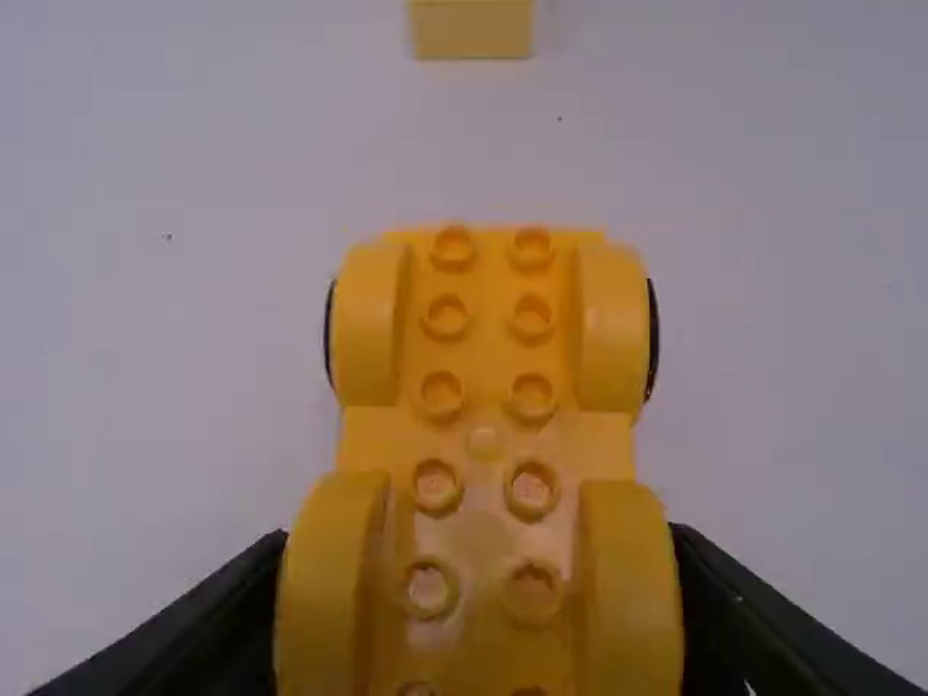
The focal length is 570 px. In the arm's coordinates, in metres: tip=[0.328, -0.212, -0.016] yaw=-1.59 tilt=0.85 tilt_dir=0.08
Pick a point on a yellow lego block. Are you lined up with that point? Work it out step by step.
Yellow lego block: pixel (445, 28)
Where the gripper would land if it went straight down: (479, 558)
Error right in the picture ≈ -0.010 m
Error up in the picture ≈ 0.133 m
Picture right, in the arm's axes = (cos(yaw), sin(yaw)) = (cos(-1.59), sin(-1.59)) = (-0.019, -1.000)
Picture up, in the arm's axes = (-sin(yaw), cos(yaw)) = (1.000, -0.019)
Move = error right × picture right + error up × picture up = -0.010 × (-0.019, -1.000) + 0.133 × (1.000, -0.019) = (0.133, 0.007) m
Goal = tip + move = (0.328, -0.212) + (0.133, 0.007) = (0.461, -0.205) m
Distance to move = √(0.133² + 0.007²) = 0.133 m
Lined up (within 0.02 m)? 0.133 ≥ 0.02, so no
